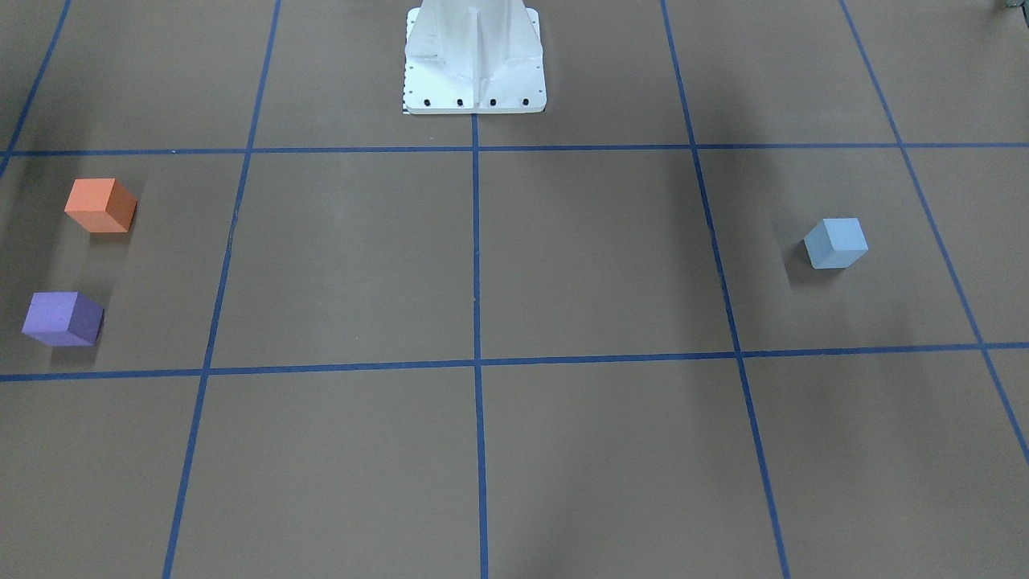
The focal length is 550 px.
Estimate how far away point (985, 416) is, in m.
0.84
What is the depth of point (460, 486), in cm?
76.1
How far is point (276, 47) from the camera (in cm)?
107.2
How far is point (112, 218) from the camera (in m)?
0.87
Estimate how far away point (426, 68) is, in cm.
105.7
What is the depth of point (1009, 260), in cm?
95.6
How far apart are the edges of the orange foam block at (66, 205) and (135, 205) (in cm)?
8.7
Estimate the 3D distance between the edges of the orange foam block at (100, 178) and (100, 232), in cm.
8.4
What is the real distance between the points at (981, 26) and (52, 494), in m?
1.88
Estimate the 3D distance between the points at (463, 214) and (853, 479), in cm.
70.7
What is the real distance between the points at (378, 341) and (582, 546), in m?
0.41
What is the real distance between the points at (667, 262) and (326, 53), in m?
0.76
